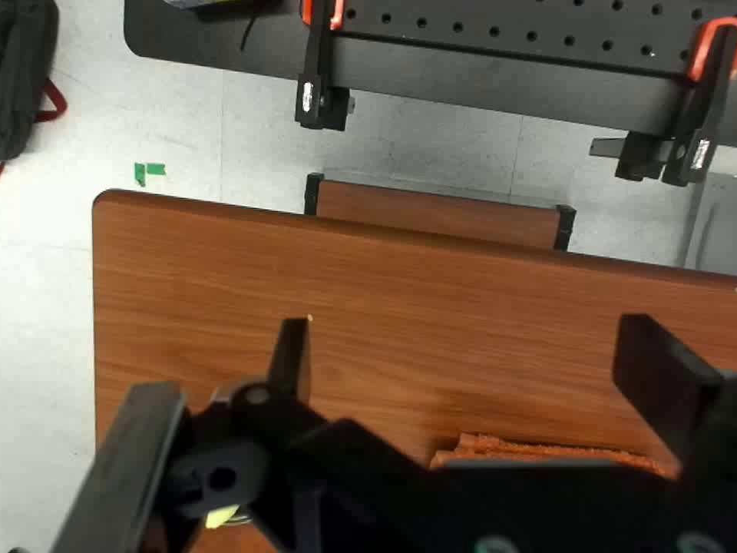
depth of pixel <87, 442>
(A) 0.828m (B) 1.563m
(B)
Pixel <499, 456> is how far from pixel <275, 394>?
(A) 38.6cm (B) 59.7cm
(A)
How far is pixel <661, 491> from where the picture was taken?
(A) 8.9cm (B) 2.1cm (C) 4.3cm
(A)
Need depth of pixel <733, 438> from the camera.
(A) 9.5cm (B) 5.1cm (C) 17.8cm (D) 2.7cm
(A)
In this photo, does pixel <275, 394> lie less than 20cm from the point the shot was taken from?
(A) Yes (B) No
(A)
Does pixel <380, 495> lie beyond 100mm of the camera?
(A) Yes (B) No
(B)
